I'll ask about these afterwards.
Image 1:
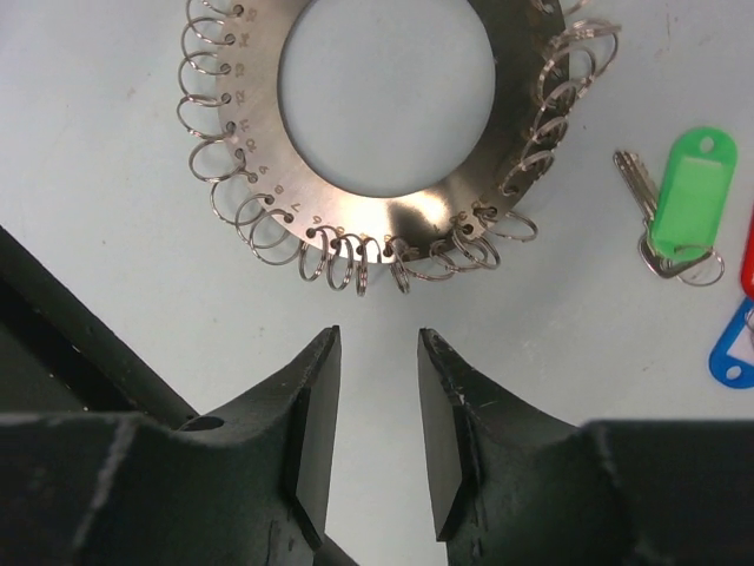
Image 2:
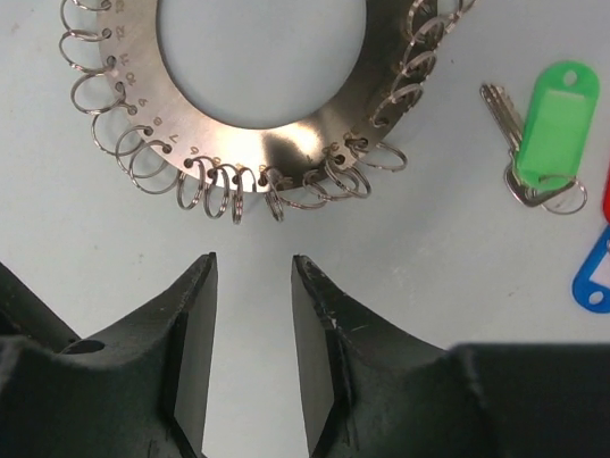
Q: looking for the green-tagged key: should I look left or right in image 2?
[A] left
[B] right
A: [B]
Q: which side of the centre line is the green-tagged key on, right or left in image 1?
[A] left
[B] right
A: [B]
